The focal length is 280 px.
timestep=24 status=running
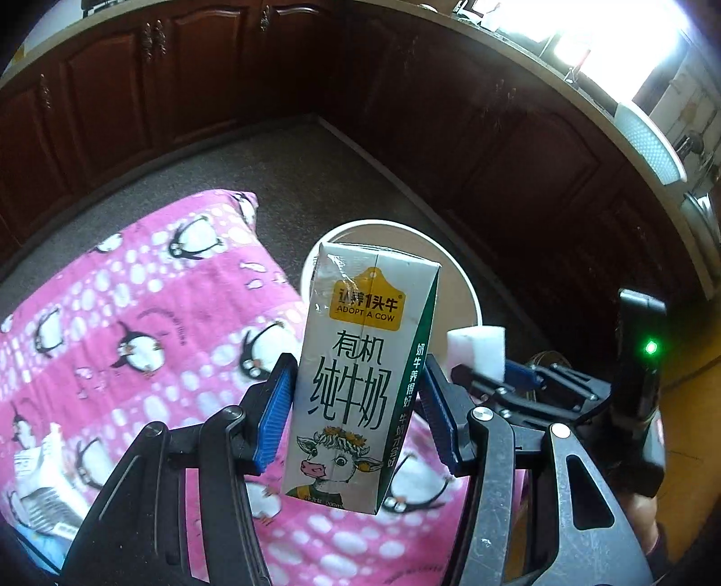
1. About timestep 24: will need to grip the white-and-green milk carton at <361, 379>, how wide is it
46 mm.
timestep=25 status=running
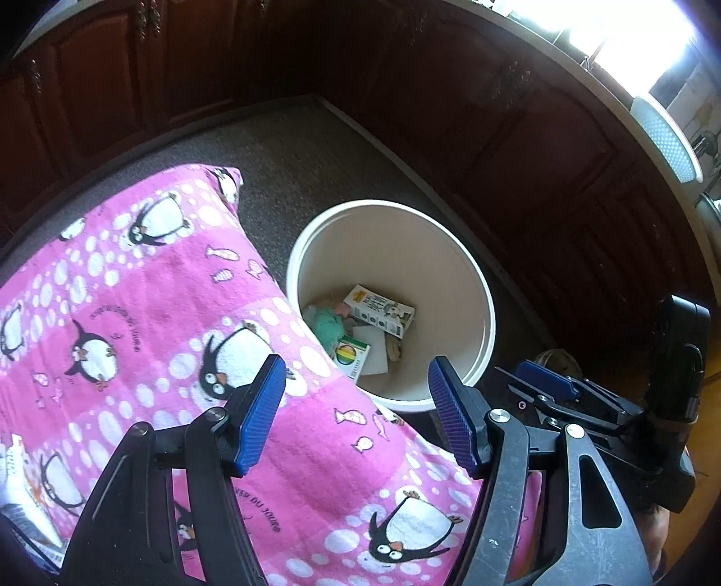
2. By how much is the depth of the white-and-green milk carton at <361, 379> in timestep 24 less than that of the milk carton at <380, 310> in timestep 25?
381 mm.
